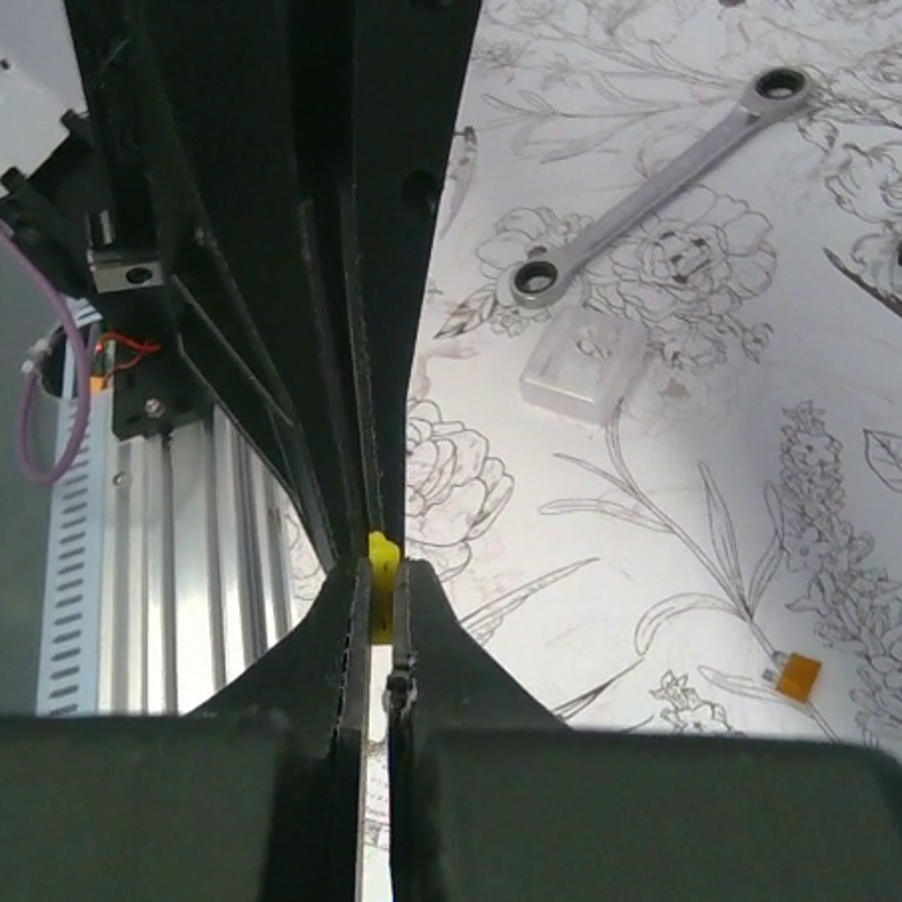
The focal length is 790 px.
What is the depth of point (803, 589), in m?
0.35
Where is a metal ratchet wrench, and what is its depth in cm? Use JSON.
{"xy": [777, 90], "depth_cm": 49.4}
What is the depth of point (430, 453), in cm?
44.4
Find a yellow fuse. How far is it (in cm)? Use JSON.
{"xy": [799, 673], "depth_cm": 33.0}
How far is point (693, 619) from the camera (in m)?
0.36
